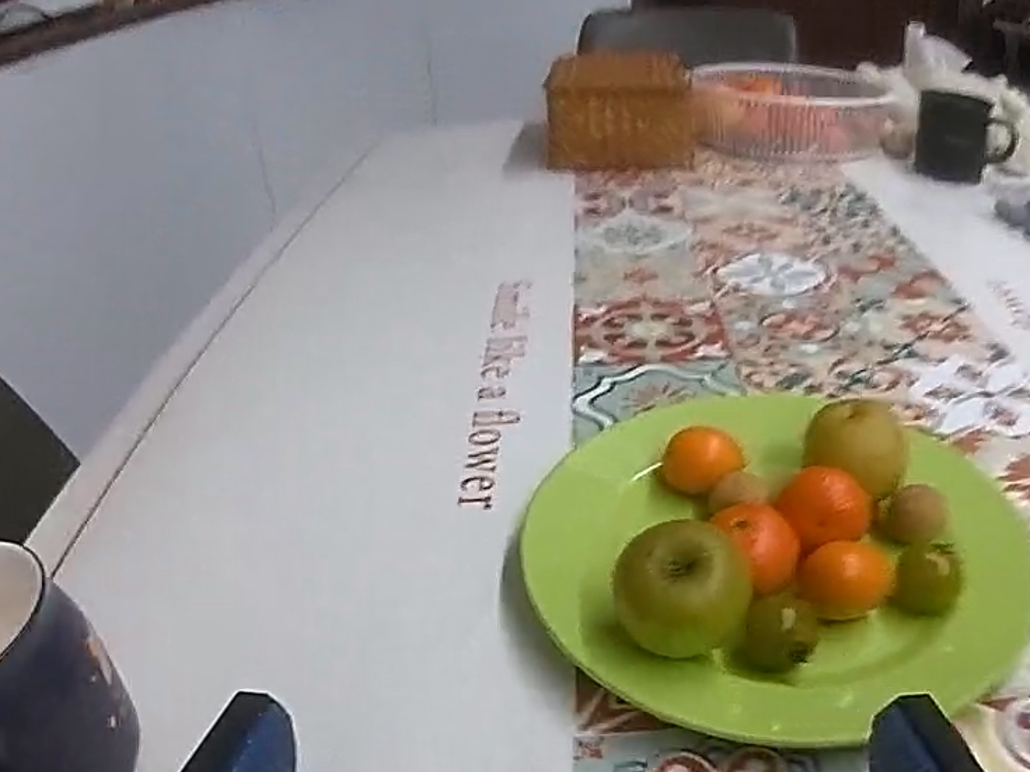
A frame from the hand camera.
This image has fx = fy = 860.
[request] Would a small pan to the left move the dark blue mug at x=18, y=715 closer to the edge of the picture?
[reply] no
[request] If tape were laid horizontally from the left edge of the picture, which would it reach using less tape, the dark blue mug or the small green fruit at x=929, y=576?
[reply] the dark blue mug
